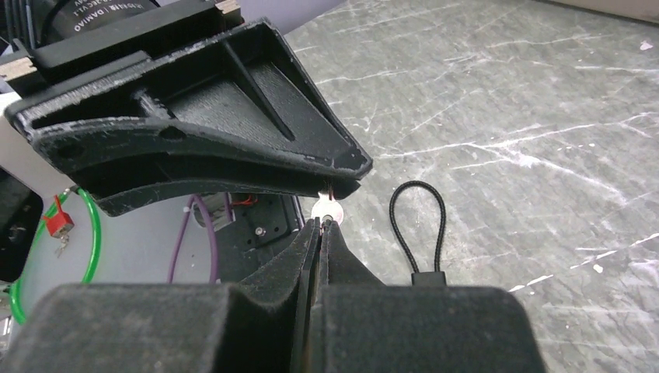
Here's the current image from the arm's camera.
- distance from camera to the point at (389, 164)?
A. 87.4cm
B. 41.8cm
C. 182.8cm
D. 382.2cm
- B
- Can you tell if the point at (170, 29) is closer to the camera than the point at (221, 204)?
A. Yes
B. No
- A
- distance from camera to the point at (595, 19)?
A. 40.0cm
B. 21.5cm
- A
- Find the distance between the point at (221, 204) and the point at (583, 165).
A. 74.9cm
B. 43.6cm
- B
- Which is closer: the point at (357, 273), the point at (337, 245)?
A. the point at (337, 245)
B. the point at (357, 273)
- B
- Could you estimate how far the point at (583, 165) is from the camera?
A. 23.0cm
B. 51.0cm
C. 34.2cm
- C
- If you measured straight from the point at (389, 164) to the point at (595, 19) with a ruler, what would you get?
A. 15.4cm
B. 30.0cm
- B
